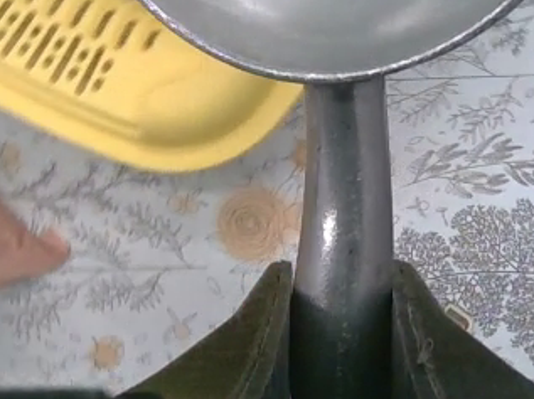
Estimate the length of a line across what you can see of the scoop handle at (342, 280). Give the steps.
Real size ≈ 1.8 cm
Opposite edges: (296, 280), (392, 282)
Size in the image = √((392 − 296)² + (282 − 280)²) = 96 px
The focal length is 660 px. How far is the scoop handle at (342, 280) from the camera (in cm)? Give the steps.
Depth = focal length × real size ÷ size in the image = 660 × 1.8 ÷ 96 = 12.4 cm
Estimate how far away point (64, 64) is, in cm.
31.3
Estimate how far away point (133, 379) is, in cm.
40.0
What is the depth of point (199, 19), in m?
0.109
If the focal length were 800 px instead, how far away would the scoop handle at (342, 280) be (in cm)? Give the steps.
Depth = focal length × real size ÷ size in the image = 800 × 1.8 ÷ 96 = 15.0 cm
